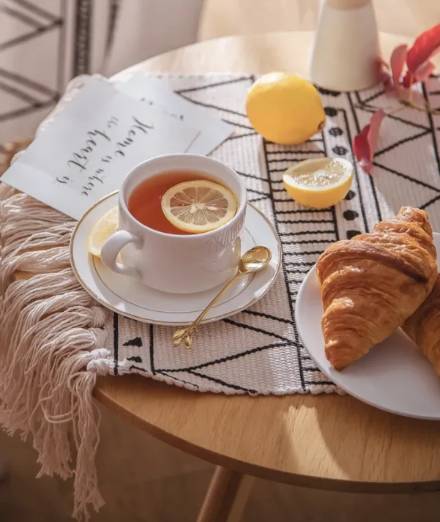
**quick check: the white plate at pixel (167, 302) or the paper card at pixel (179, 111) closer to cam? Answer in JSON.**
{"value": "white plate"}

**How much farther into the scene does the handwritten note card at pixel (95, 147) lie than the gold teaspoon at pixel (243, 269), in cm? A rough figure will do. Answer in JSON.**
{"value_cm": 12}

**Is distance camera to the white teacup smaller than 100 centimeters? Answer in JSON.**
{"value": true}

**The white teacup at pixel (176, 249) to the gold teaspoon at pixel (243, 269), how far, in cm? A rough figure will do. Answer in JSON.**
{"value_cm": 7}

